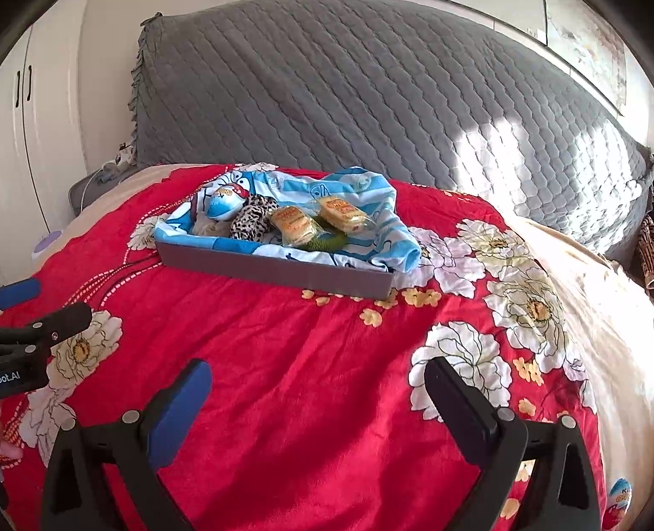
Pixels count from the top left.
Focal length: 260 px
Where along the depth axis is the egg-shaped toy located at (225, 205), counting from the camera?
0.321 m
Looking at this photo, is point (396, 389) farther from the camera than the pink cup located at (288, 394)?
No pink cup in view, so I can't say.
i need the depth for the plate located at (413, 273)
I can't spot any plate.
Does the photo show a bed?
yes
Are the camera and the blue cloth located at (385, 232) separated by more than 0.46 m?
no
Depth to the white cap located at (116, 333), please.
I can't spot any white cap.
